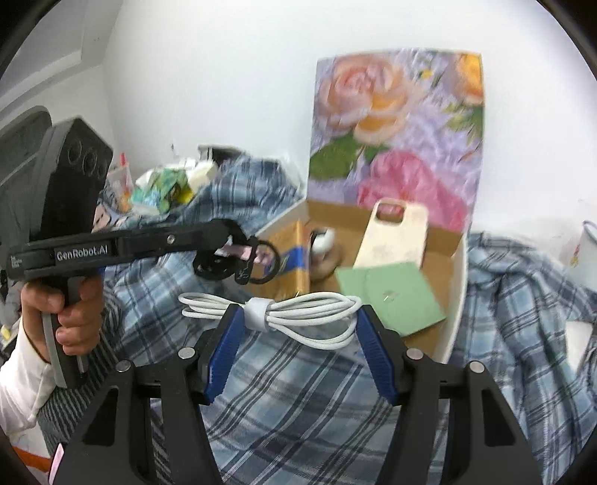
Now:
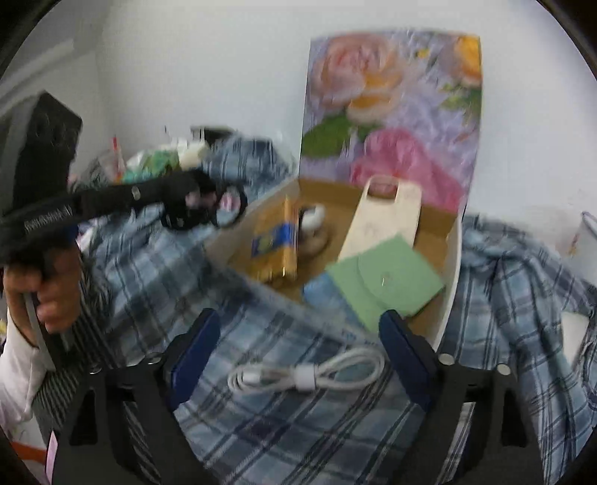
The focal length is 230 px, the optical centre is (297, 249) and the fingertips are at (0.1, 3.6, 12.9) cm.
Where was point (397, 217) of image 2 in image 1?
[404, 239]
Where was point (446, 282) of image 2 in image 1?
[452, 301]
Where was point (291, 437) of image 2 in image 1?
[305, 452]
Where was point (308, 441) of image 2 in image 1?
[322, 456]
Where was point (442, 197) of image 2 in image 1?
[447, 216]
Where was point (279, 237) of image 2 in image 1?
[292, 261]
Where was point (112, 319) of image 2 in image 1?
[122, 336]
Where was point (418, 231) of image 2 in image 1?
[425, 252]
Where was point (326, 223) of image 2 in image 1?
[336, 246]
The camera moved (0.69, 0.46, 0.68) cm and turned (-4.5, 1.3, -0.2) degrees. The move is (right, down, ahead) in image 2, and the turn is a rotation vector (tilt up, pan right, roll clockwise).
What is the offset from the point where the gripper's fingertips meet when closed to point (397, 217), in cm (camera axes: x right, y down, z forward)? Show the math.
Same point in image 1: (404, 239)
Lens distortion: small
Corrected for the turn = (404, 239) rotated by (4.5, -1.3, 0.2) degrees = (398, 221)
Parallax in y = 221 - 217 = 4 px, too small to triangulate
Estimated depth ≈ 23.5 cm
Right of the camera ≈ 10.9 cm
Down from the camera ≈ -3.5 cm
Offset = (right, down, depth) - fingertips = (10.9, -3.5, 23.5) - (0.1, 3.6, 12.9) = (10.8, -7.1, 10.6) cm
Would the fingertips close on that exact spot? no
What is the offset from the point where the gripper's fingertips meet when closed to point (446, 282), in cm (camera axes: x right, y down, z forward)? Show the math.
Same point in image 1: (452, 301)
Lens distortion: too large to triangulate
Estimated depth ≈ 18.6 cm
Right of the camera ≈ 14.2 cm
Down from the camera ≈ 3.2 cm
Offset = (right, down, depth) - fingertips = (14.2, 3.2, 18.6) - (0.1, 3.6, 12.9) = (14.1, -0.4, 5.7) cm
Would the fingertips close on that exact spot? no
